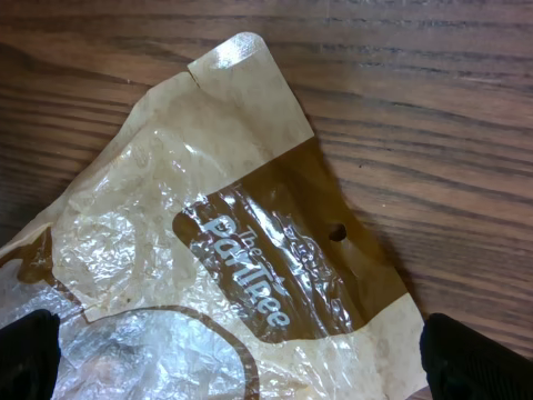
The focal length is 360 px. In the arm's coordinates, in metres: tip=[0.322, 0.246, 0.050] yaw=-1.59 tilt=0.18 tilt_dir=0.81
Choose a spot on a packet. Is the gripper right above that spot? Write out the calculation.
Packet: at (205, 266)
Where the gripper would land: (264, 257)
Gap right in the picture ≈ -0.023 m
Gap up in the picture ≈ -0.005 m
Picture right, in the arm's axes = (cos(yaw), sin(yaw)) = (cos(-1.59), sin(-1.59)) = (-0.019, -1.000)
Picture up, in the arm's axes = (-sin(yaw), cos(yaw)) = (1.000, -0.019)
Move = gap right · picture right + gap up · picture up = -0.023 · (-0.019, -1.000) + (-0.005) · (1.000, -0.019) = (-0.005, 0.023) m
Goal = tip + move = (0.322, 0.246) + (-0.005, 0.023) = (0.317, 0.269) m
Length of the move = √((-0.005)² + 0.023²) = 0.024 m
Lined up (within 0.02 m)? 0.024 ≥ 0.02, so no
